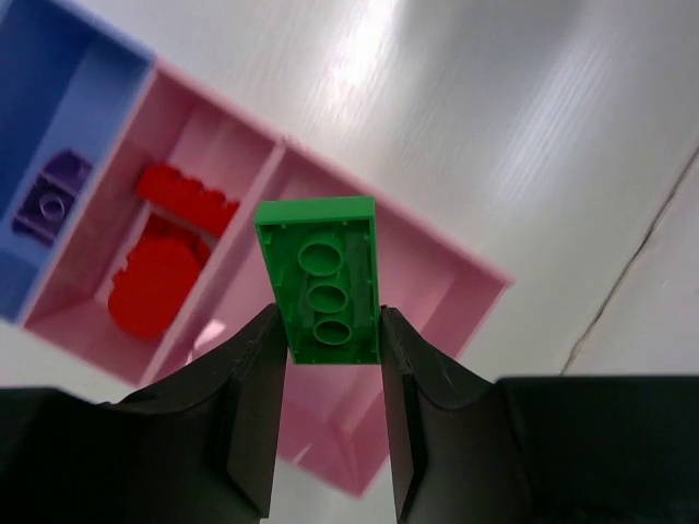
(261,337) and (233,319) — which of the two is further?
(233,319)

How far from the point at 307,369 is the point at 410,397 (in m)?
0.25

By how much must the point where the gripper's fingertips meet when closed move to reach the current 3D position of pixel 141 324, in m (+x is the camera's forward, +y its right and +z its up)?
(0.098, -0.117, -0.018)

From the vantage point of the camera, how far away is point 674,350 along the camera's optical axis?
329 mm

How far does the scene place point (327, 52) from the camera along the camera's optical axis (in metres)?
0.28

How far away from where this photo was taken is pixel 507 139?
29.8 centimetres

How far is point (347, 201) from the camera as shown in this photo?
11.3 centimetres

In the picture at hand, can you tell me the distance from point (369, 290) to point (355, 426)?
0.23 meters

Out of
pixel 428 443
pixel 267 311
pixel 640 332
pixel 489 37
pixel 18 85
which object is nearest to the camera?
pixel 428 443

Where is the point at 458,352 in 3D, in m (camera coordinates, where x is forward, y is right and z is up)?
(0.250, 0.061, -0.052)

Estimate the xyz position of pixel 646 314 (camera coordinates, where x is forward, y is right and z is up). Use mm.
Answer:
(323, 223, -40)

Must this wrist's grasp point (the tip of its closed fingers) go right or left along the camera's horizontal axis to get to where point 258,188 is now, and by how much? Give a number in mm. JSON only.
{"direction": "left", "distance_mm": 44}

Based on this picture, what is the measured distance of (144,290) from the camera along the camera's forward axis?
24.4 cm

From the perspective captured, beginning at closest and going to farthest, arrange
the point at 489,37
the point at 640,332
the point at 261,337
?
the point at 261,337, the point at 489,37, the point at 640,332

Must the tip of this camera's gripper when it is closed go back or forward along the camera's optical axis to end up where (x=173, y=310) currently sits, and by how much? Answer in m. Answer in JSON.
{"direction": "forward", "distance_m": 0.098}

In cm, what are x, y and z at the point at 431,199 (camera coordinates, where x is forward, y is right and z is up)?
(30.3, 5.5, 4.5)

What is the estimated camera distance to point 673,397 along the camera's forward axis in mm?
33

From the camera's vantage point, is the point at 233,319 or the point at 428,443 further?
the point at 233,319

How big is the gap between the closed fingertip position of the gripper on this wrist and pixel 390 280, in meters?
0.16

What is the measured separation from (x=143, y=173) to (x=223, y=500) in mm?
238

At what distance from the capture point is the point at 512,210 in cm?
30.7

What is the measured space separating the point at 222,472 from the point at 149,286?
197 mm

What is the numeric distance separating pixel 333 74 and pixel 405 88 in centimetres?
4.9

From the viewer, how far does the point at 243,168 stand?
11.33 inches

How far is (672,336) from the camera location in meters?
0.33

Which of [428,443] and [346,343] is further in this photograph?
[346,343]

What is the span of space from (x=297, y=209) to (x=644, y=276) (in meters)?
0.31
